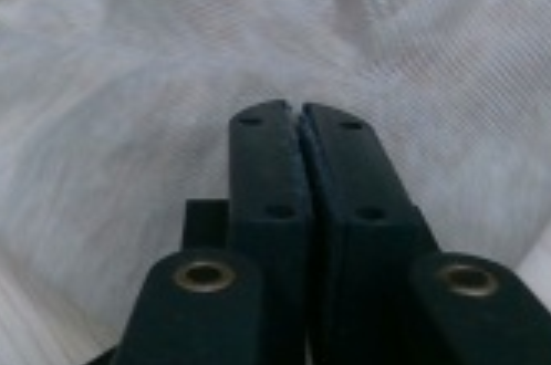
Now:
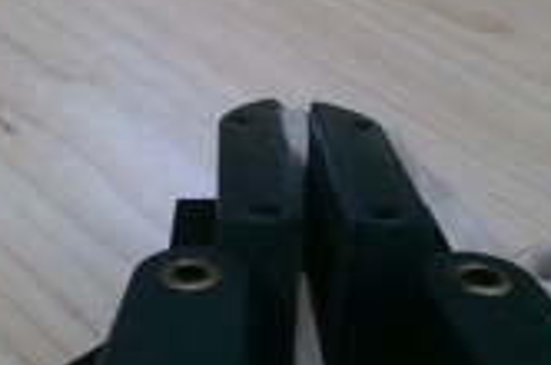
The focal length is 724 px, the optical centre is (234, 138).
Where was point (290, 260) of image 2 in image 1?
on the gripper
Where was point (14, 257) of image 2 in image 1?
out of view
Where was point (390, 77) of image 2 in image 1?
out of view
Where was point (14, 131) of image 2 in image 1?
out of view
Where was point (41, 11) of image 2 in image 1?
out of view
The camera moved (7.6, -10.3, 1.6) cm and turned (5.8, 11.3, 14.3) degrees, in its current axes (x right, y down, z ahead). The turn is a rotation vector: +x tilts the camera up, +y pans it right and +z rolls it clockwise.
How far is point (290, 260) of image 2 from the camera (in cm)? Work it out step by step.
In image 1: it moves with the camera, so can't triangulate
Depth ≈ 7.6 cm
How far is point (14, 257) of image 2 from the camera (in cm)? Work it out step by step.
In image 1: out of view, so can't triangulate
Depth ≈ 16.3 cm
